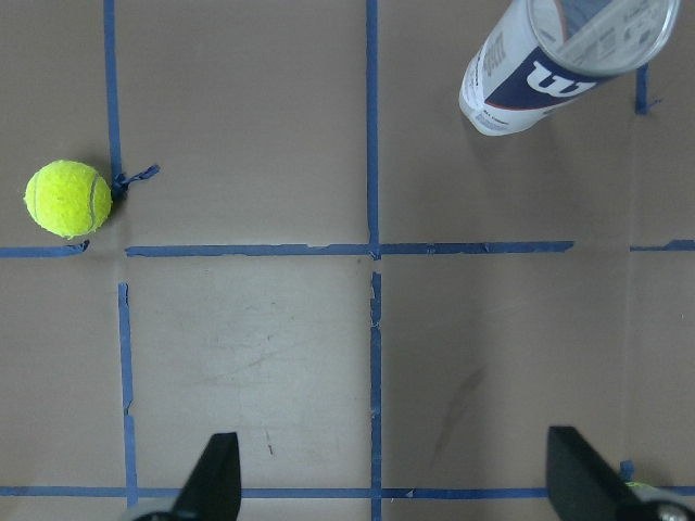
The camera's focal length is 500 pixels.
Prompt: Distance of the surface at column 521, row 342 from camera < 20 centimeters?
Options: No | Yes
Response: No

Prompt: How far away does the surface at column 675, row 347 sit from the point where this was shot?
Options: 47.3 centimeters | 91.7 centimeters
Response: 47.3 centimeters

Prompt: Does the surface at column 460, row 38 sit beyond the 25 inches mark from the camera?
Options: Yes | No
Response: No

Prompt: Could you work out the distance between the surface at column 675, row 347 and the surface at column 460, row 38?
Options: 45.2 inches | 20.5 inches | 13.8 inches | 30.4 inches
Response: 13.8 inches

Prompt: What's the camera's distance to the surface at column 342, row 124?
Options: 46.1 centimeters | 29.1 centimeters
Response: 46.1 centimeters

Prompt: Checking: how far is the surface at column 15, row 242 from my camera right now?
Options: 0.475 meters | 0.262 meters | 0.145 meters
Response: 0.475 meters

